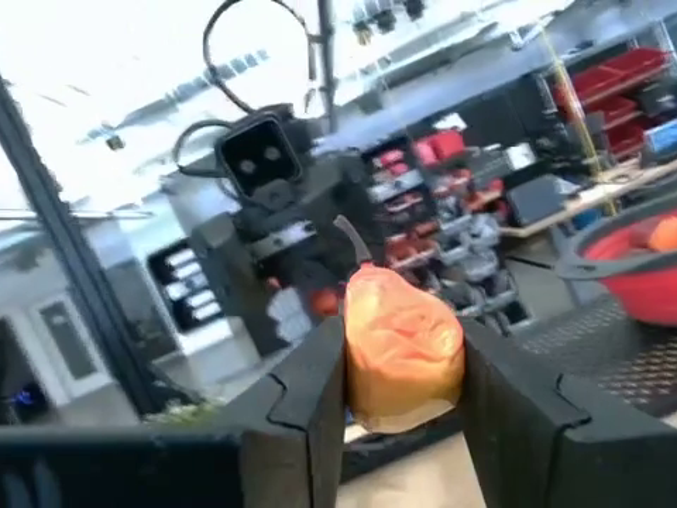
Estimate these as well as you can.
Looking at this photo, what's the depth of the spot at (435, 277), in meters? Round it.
about 2.3 m
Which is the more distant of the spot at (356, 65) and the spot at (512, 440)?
the spot at (356, 65)
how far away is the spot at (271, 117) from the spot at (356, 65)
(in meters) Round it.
about 4.5 m
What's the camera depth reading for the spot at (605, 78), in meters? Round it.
about 4.3 m
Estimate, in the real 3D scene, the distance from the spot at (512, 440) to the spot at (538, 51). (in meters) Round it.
about 5.3 m
